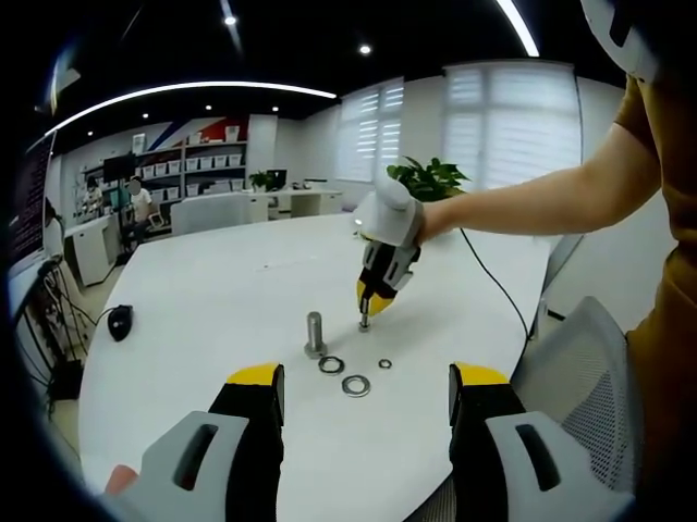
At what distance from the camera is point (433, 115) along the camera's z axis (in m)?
2.42

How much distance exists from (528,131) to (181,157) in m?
5.28

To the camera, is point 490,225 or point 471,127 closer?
point 490,225

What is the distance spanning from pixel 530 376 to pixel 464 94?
3.02 meters

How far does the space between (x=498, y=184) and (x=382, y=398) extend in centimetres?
251.3

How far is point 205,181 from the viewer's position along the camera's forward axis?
11.491 ft

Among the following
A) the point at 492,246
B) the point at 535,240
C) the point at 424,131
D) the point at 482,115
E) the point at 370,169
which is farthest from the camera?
the point at 370,169

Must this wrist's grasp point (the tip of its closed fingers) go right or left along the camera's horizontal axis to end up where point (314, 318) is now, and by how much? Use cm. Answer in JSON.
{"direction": "left", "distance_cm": 6.3}

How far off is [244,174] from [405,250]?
4.92 metres

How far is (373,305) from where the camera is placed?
1.105 ft

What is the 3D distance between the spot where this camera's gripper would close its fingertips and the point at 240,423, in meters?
0.07

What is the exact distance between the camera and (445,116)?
2.29m

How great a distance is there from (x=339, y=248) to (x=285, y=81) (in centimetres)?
426.5

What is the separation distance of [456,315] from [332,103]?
16.388ft

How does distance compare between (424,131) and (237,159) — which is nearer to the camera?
(424,131)

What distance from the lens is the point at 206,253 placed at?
2.140ft

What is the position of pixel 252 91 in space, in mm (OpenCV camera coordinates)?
(-2203, -3542, 3304)

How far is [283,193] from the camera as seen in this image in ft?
9.00

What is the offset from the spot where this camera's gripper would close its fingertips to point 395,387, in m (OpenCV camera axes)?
(0.041, 0.096, 0.148)

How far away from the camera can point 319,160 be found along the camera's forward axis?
4550 mm

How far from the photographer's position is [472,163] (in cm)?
220.6

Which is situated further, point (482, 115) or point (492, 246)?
point (482, 115)

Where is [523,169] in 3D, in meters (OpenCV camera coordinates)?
(1.649, -0.988, 1.767)

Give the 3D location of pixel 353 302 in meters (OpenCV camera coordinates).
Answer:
(-0.015, 0.073, 0.456)

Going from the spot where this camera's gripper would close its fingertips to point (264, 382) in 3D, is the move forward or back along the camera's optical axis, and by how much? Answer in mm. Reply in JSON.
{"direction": "back", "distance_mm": 30}

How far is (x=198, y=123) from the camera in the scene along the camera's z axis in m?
3.10

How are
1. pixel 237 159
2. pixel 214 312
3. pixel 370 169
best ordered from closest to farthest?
pixel 214 312, pixel 370 169, pixel 237 159
